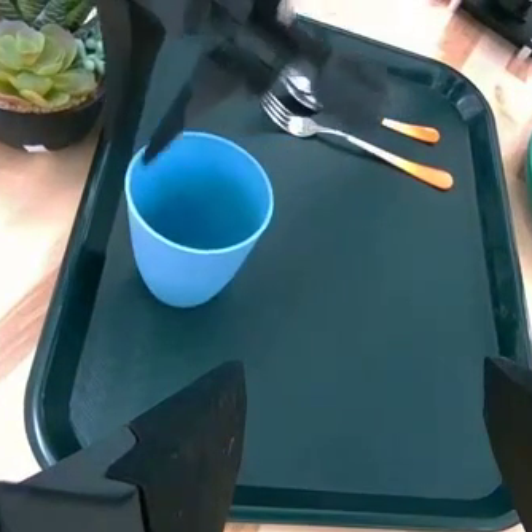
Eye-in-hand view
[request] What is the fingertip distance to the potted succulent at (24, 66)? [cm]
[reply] approximately 31.9cm
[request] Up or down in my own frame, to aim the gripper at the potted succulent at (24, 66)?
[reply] up
